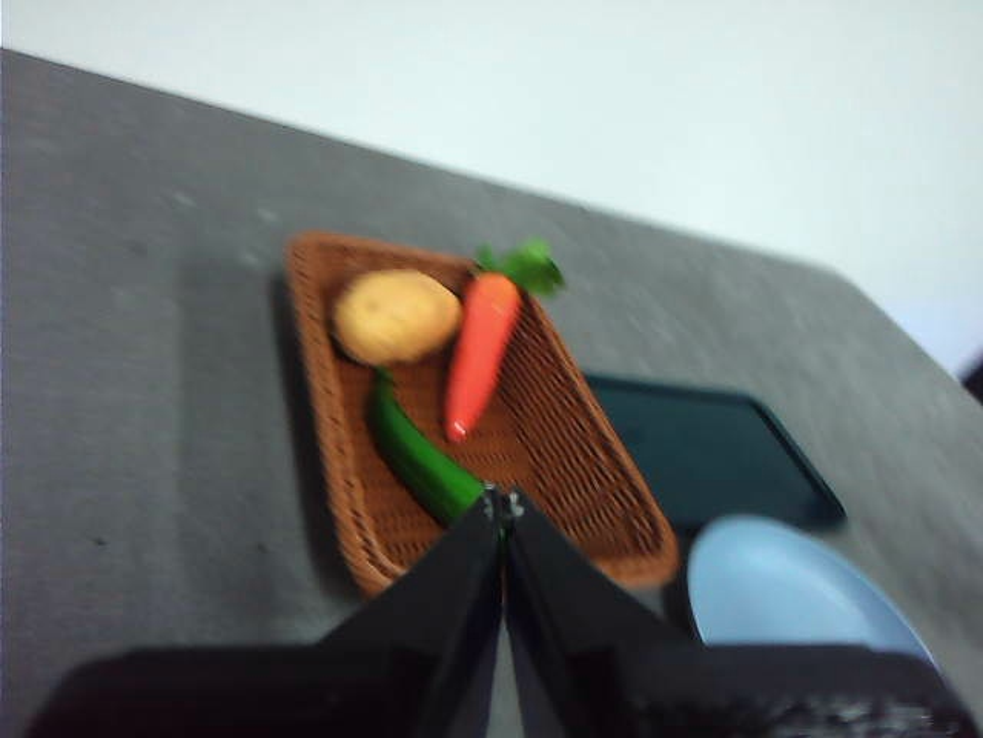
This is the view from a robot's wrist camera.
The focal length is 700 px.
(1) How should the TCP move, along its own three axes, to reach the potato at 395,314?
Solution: Left 7 centimetres, down 5 centimetres, forward 32 centimetres.
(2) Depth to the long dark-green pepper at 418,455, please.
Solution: 40 centimetres.
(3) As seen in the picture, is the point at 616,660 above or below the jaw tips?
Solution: Below.
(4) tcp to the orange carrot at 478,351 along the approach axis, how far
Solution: 34 centimetres.
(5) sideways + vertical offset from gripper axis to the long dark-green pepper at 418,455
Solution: Left 5 centimetres, down 12 centimetres.
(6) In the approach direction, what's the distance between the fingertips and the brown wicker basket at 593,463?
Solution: 28 centimetres.
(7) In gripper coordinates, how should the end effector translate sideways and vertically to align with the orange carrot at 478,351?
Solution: Left 2 centimetres, down 8 centimetres.
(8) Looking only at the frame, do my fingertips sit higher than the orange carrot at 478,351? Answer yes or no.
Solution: No.
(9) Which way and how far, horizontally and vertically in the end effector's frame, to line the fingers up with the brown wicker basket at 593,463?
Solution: Right 6 centimetres, down 14 centimetres.
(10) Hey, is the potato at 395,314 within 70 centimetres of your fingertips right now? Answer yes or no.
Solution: Yes.
